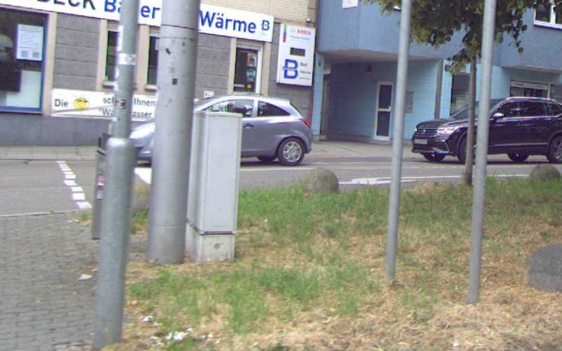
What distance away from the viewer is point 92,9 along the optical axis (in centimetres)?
1826

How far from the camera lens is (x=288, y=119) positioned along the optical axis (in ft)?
46.6

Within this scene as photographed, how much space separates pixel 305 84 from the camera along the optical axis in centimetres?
2186

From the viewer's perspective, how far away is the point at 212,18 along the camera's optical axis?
19.9m

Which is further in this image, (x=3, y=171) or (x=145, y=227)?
(x=3, y=171)

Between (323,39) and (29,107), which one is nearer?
(29,107)

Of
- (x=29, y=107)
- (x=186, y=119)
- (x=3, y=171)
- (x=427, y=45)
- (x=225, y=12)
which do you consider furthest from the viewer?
(x=225, y=12)

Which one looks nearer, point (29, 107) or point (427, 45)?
point (427, 45)

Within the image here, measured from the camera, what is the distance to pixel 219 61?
2025cm

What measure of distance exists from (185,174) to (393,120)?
56.5 feet

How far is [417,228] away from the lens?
21.7 feet

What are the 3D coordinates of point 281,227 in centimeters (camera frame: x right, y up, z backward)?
(2, -51, -706)

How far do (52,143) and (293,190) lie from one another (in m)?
11.1

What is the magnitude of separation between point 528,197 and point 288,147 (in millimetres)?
6837

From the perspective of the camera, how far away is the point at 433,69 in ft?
68.8

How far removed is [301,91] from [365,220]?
15.3 metres

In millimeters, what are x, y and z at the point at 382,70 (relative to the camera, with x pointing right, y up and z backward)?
(3596, 3546, -23288)

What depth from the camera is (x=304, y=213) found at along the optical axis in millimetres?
7607

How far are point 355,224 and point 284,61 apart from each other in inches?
582

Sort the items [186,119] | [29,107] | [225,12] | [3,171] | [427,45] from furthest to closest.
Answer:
1. [225,12]
2. [29,107]
3. [3,171]
4. [427,45]
5. [186,119]

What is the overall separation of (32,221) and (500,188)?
18.1 feet

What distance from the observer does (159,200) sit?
592 cm

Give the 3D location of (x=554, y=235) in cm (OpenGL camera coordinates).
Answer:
(262, -56, -628)
